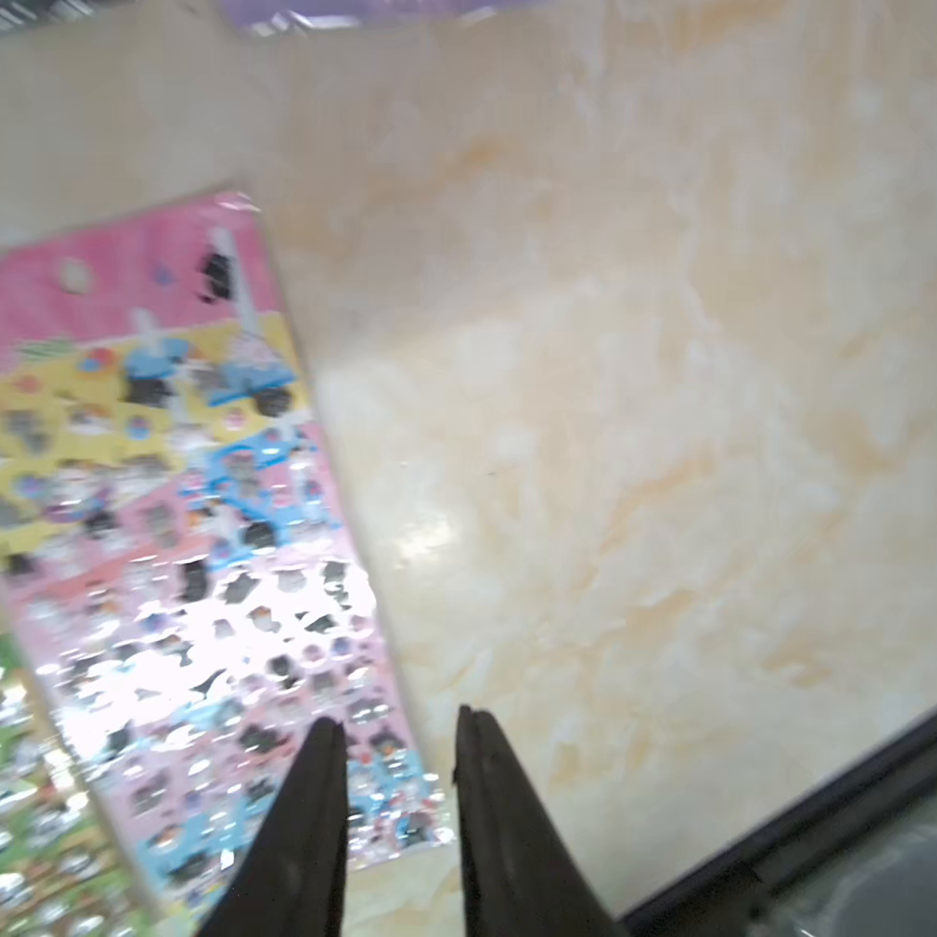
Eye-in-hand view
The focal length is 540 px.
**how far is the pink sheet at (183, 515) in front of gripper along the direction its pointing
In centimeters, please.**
7.2 cm.

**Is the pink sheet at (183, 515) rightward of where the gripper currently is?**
No.

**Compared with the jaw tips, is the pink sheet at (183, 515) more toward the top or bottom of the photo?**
Top.

